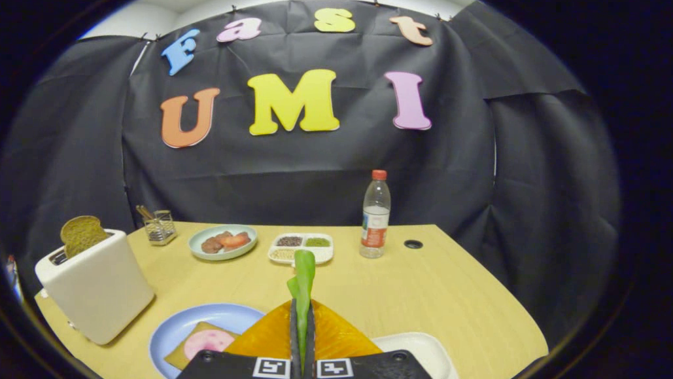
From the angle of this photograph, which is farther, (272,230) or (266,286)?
(272,230)

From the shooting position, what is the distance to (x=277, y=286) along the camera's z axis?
0.37 meters

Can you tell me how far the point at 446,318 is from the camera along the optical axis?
264 millimetres

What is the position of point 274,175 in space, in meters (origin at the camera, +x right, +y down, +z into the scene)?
(-0.240, -0.067, 0.796)

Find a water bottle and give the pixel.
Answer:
(375, 216)

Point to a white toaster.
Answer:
(96, 285)

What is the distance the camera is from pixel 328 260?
1.606 ft

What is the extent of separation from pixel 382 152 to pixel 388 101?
0.25 metres

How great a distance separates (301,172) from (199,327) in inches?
27.08

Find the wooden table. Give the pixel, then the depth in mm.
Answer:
[443, 290], 347 mm

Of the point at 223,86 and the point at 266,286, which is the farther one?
the point at 223,86

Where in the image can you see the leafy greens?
(303, 279)

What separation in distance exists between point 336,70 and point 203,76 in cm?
61.1

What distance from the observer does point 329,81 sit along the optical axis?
753mm

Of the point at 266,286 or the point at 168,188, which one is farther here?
the point at 168,188

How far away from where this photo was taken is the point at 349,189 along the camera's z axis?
824 mm

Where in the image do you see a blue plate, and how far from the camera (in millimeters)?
[225, 317], 236 millimeters

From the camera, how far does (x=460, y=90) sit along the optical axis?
72.5 centimetres

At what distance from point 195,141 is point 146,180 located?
0.37 m

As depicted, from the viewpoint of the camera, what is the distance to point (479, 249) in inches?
32.17

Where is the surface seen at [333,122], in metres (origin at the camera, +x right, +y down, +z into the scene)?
(-0.004, -0.298, 0.783)

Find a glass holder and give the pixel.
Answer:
(160, 224)

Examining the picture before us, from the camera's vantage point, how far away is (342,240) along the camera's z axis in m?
0.61
